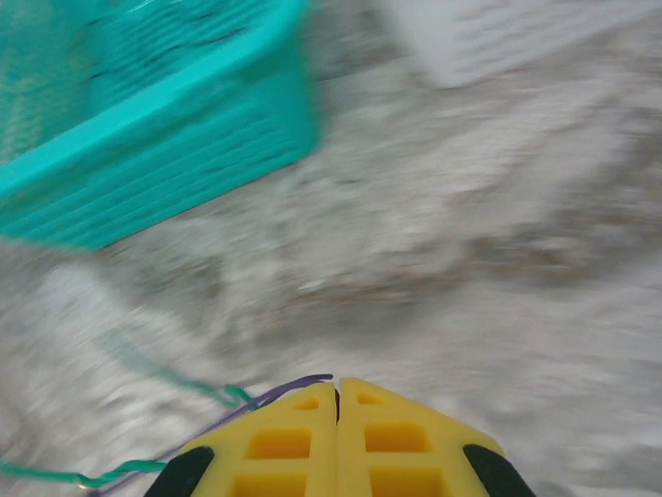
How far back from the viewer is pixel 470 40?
0.627 ft

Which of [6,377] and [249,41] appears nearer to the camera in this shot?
[249,41]

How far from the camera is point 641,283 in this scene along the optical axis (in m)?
0.164

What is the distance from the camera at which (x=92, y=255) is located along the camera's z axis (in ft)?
0.963

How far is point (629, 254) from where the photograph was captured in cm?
17.0

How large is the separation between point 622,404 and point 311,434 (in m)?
0.143

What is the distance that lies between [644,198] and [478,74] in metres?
0.105

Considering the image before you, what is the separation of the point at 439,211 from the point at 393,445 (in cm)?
15.3

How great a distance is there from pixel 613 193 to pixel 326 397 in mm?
173

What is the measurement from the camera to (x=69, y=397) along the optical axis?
0.248 meters

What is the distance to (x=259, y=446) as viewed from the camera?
71 mm

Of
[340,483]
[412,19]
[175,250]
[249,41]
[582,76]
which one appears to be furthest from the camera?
[175,250]

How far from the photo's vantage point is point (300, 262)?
227 mm

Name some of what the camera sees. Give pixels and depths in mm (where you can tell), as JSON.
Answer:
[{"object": "white basket", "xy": [497, 36], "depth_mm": 193}, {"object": "thin purple wire", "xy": [290, 385]}, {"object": "teal basket", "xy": [155, 134], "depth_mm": 182}, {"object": "marbled worktop", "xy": [465, 259], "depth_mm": 194}, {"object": "teal-green wire", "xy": [230, 393]}]

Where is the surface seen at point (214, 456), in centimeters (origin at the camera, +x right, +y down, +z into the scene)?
(-1.8, 3.2, 6.2)

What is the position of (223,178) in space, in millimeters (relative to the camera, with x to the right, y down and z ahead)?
(-66, -43, 245)

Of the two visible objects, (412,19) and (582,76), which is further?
(582,76)

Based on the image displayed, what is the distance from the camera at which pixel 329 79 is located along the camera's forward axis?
27.8cm
